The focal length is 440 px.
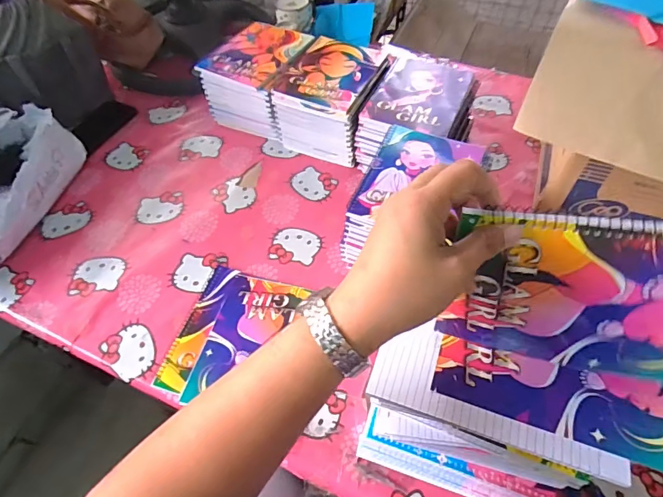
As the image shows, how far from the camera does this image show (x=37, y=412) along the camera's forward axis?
47.22 inches

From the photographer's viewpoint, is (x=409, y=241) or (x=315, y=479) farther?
(x=315, y=479)

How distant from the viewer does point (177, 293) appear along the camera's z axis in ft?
2.197

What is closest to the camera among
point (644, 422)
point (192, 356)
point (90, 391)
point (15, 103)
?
point (644, 422)

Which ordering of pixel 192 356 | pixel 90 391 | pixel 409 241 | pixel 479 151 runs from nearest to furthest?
pixel 409 241 → pixel 192 356 → pixel 479 151 → pixel 90 391

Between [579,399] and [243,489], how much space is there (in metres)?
0.270

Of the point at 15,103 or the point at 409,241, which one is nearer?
the point at 409,241

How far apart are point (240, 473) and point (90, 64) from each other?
35.75 inches

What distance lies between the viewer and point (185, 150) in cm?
86.4

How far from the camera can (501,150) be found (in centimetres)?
83.7

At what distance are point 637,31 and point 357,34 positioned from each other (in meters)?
0.667

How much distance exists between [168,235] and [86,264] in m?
0.129

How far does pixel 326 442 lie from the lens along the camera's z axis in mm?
540

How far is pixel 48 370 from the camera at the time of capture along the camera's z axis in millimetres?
1198

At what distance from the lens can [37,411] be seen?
1198 millimetres

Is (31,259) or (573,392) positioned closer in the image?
(573,392)

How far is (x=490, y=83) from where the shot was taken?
0.948m

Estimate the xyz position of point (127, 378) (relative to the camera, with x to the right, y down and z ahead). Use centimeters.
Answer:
(-27.5, 17.6, 59.5)

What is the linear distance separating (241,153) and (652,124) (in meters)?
0.647

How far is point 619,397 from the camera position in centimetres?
36.1

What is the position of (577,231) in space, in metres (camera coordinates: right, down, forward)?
(0.156, -0.011, 0.280)

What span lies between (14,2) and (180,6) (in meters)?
0.329

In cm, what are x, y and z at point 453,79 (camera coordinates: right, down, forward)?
(21.2, -29.3, 76.3)
